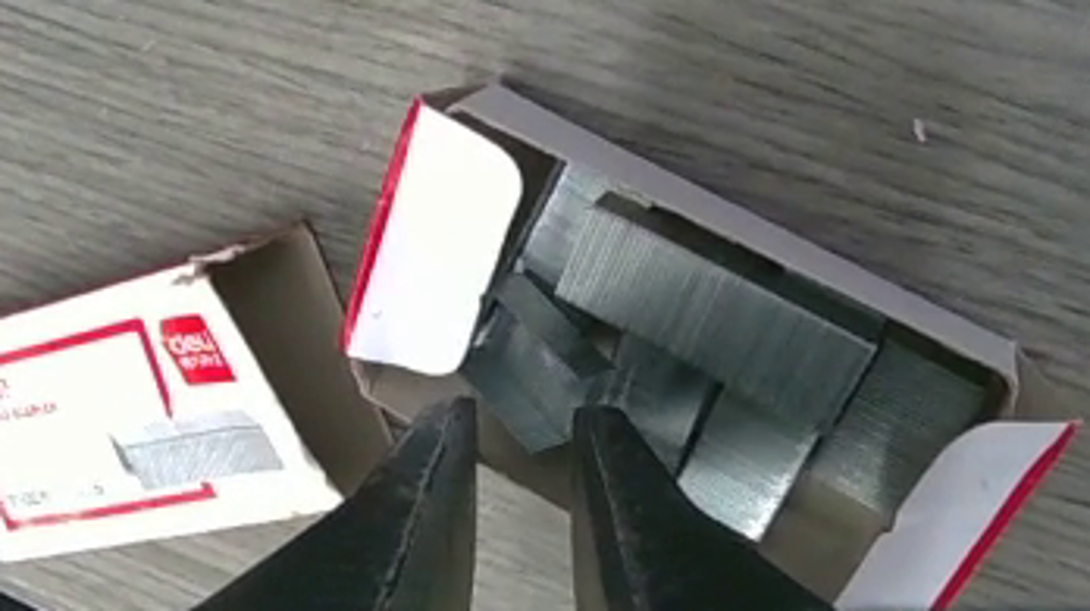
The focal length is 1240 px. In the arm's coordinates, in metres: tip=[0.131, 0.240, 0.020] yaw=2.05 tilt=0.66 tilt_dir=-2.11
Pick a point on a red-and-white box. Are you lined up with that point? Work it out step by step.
Red-and-white box: pixel (170, 402)
Where the gripper would land if it went straight down: (524, 429)
Offset right in the picture ≈ -0.048 m
Offset up in the picture ≈ -0.001 m
Picture right, in the arm's axes = (cos(yaw), sin(yaw)) = (cos(2.05), sin(2.05)) = (-0.461, 0.887)
Picture up, in the arm's axes = (-sin(yaw), cos(yaw)) = (-0.887, -0.461)
Move = offset right × picture right + offset up × picture up = -0.048 × (-0.461, 0.887) + (-0.001) × (-0.887, -0.461) = (0.023, -0.042) m
Target = tip + move = (0.131, 0.240) + (0.023, -0.042) = (0.154, 0.198) m
Length of the move = √(0.023² + (-0.042)²) = 0.048 m
Lined up (within 0.02 m)? 0.048 ≥ 0.02, so no
